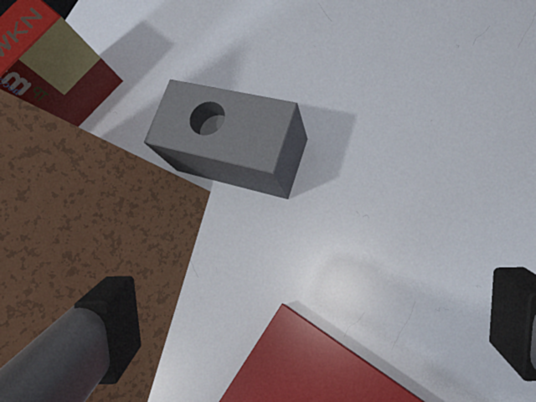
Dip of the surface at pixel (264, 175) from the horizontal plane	89 deg
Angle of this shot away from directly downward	21 deg
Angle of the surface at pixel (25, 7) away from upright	90 deg
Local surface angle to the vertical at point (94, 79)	0 deg
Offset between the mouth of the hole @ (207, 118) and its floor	1.3 cm
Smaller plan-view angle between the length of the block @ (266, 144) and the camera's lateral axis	18 deg
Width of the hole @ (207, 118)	1.7 cm
